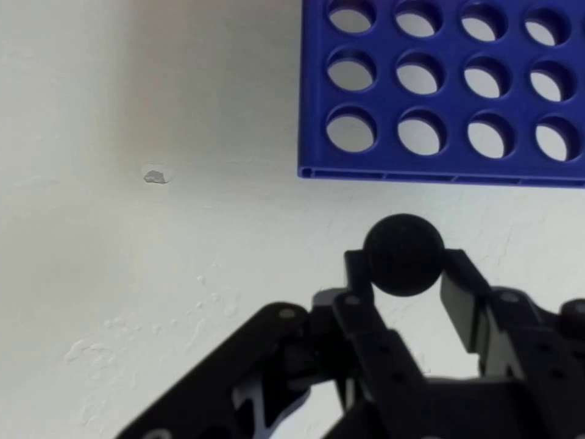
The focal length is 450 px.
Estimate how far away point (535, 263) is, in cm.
36.9
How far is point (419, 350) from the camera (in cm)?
31.8
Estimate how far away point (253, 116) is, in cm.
30.6
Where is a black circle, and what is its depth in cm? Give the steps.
Location: (404, 255)
Opposite edges: (394, 215), (415, 295)
Size in pixels = sqrt((415 - 394)^2 + (295 - 215)^2) = 83 px
True size: about 3.1 cm
Distance = focal length * true size / size in pixels = 450 * 3.1 / 83 = 16.8 cm
